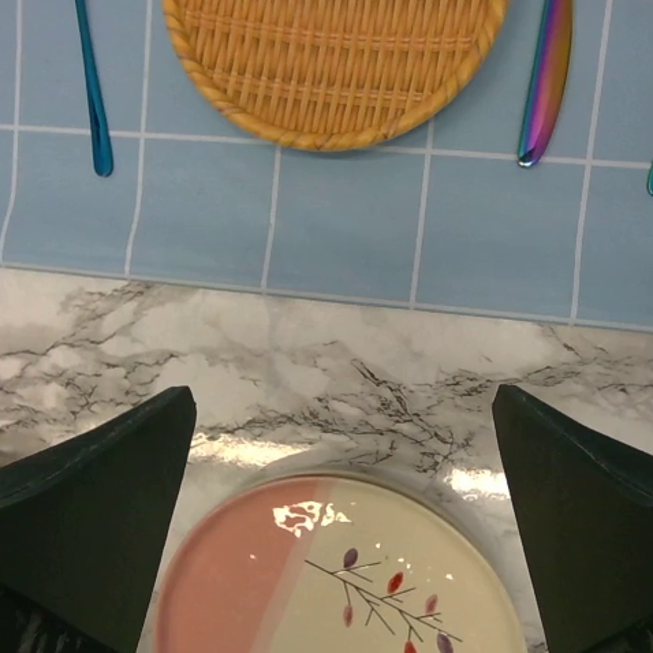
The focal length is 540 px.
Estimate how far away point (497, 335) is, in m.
0.288
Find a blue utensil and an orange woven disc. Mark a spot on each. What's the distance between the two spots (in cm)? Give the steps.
Blue utensil: at (103, 153), depth: about 31.1 cm
Orange woven disc: at (314, 73), depth: about 27.8 cm
Offset in the image plane: about 13.0 cm
Depth offset = 31.1 - 27.8 = 3.3 cm
Distance = sqrt(offset in the image plane^2 + depth offset^2) = sqrt(13.0^2 + 3.3^2) = 13.4 cm
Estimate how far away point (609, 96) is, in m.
0.269
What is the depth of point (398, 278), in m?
0.290
